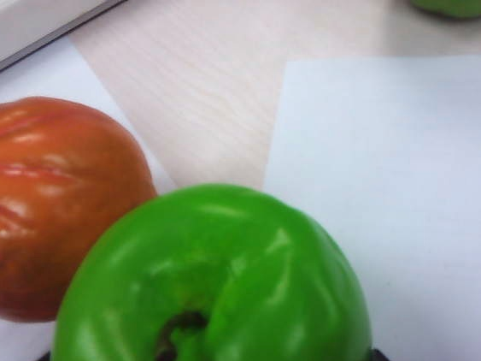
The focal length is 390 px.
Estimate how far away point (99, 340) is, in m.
0.08
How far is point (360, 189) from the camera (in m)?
0.16
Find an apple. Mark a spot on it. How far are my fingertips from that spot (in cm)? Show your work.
Where the fingertips would meet: pixel (214, 355), depth: about 9.6 cm
Apple: pixel (212, 299), depth: about 8.4 cm
Forward = object depth - fingertip depth = 8.4 - 9.6 = -1.2 cm
Right of the fingertips: about 0.1 cm
Down from the fingertips: about -1.7 cm
Straight-line distance = sqrt(forward^2 + right^2 + down^2) = sqrt((-1.2)^2 + 0.1^2 + (-1.7)^2) = 2.1 cm
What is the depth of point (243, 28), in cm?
21.5
